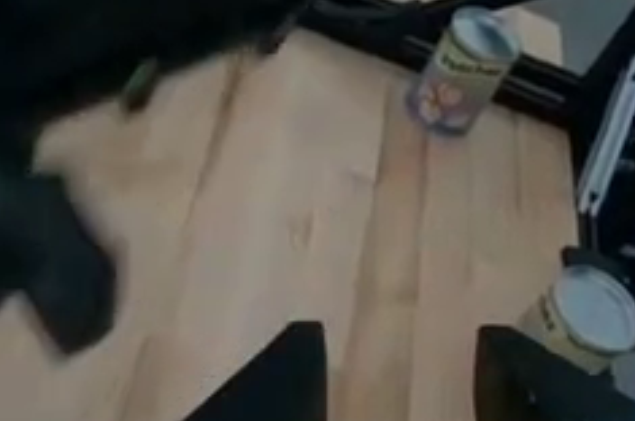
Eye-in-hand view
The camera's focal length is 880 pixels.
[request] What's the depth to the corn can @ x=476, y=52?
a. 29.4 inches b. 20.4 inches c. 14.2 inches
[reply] a. 29.4 inches
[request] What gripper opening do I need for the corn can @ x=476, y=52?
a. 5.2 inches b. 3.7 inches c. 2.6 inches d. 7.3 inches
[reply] c. 2.6 inches
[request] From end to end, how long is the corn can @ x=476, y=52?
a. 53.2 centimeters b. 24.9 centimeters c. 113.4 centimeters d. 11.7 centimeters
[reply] d. 11.7 centimeters
